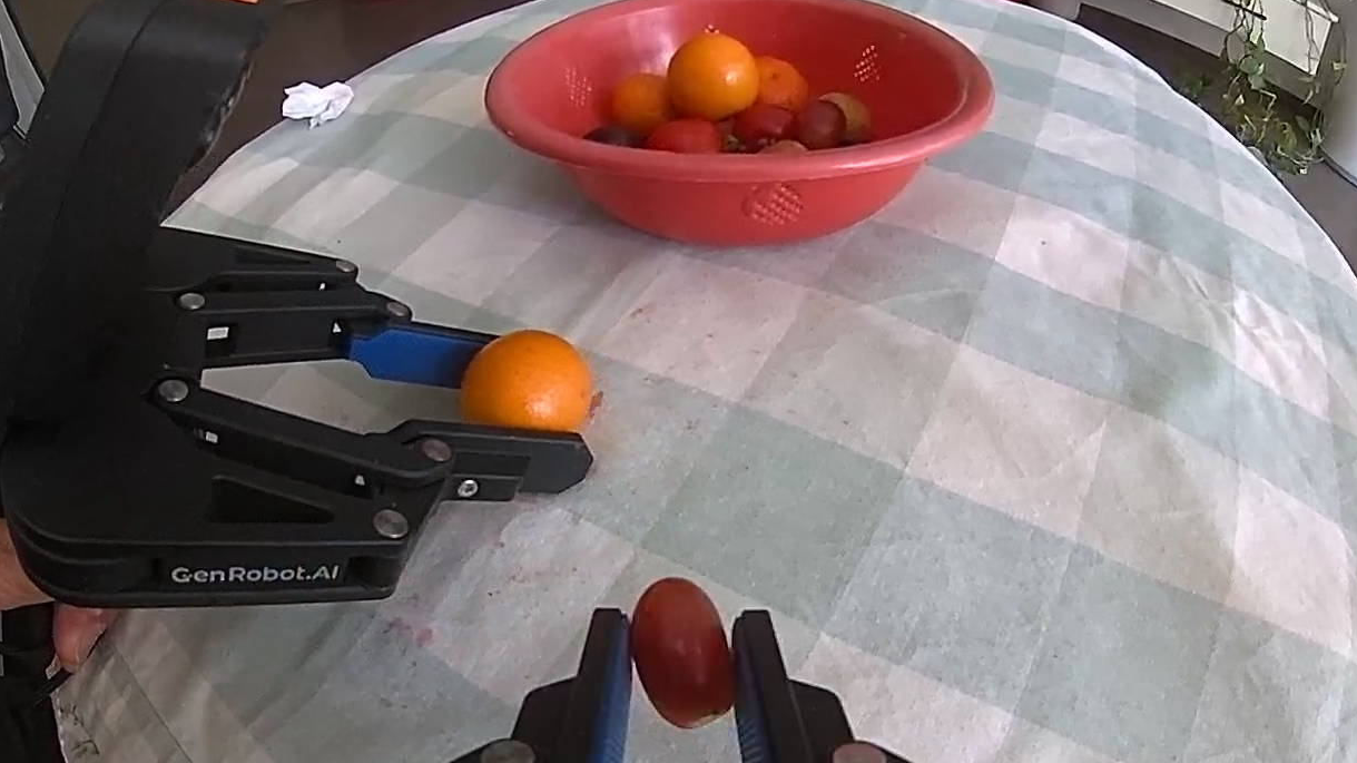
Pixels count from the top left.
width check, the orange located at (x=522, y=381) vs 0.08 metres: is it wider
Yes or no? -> no
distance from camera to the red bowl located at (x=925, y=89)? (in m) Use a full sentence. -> The depth of the red bowl located at (x=925, y=89) is 0.243 metres.
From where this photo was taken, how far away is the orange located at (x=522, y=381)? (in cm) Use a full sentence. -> Seen from the camera, the orange located at (x=522, y=381) lies at a depth of 17.4 centimetres.
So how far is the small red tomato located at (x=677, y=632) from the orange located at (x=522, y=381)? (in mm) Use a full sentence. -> In the real scene, the small red tomato located at (x=677, y=632) and the orange located at (x=522, y=381) are separated by 86 millimetres, point to point.
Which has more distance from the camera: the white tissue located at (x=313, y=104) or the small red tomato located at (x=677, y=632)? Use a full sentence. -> When the small red tomato located at (x=677, y=632) and the white tissue located at (x=313, y=104) are compared by camera distance, the farther is the white tissue.
